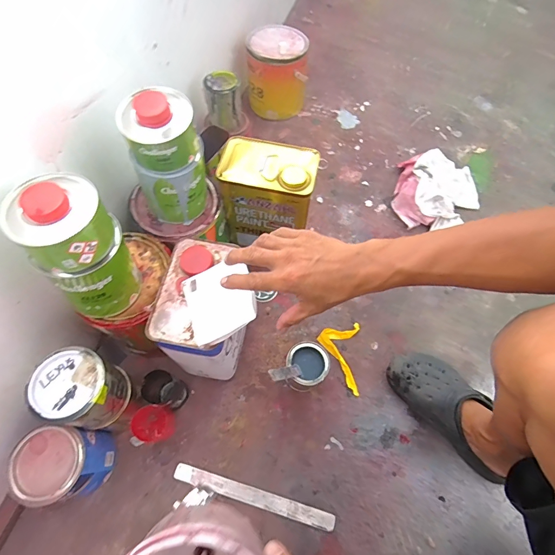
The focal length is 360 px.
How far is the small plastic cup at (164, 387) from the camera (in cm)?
62.4
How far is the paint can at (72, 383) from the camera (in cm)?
53.4
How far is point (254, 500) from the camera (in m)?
0.62
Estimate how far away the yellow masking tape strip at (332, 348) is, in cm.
72.3
